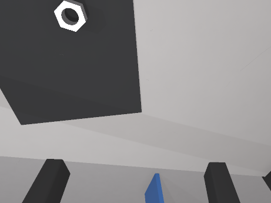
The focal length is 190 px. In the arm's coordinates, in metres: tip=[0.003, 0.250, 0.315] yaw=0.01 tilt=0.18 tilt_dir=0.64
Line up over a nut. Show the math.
Nut: at (65, 20)
Spot straight below the gripper: (126, 31)
Offset right in the image ≈ -0.093 m
Offset up in the image ≈ 0.021 m
Image right, in the arm's axes = (cos(yaw), sin(yaw)) = (cos(0.01), sin(0.01)) = (1.000, 0.010)
Image up, in the arm's axes = (-sin(yaw), cos(yaw)) = (-0.010, 1.000)
Move = offset right × image right + offset up × image up = -0.093 × (1.000, 0.010) + 0.021 × (-0.010, 1.000) = (-0.093, 0.020) m
New position = tip + move = (0.003, 0.250) + (-0.093, 0.020) = (-0.090, 0.270) m
Length of the move = √((-0.093)² + 0.020²) = 0.095 m
Lined up already (within 0.02 m)? 0.095 ≥ 0.02, so no
